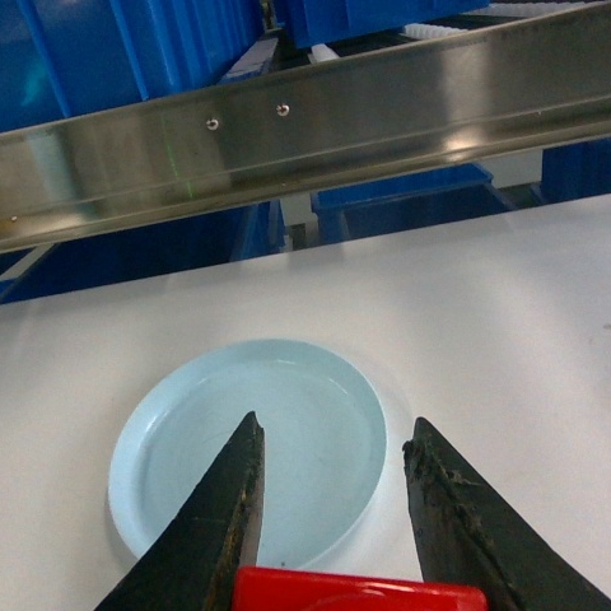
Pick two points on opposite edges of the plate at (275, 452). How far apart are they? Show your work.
Actual size ≈ 18.2 cm
Endpoints: (119, 441), (383, 460)
Size in the image = sqrt((383 - 119)^2 + (460 - 441)^2) = 265 px
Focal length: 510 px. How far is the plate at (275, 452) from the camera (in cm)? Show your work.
Distance from the camera = focal length * actual size / size in the image = 510 * 18.2 / 265 = 35.0 cm
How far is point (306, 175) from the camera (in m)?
0.431
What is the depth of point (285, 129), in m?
0.410
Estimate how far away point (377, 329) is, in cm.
42.6
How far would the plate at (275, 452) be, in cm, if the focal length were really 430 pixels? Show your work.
Distance from the camera = focal length * actual size / size in the image = 430 * 18.2 / 265 = 29.5 cm
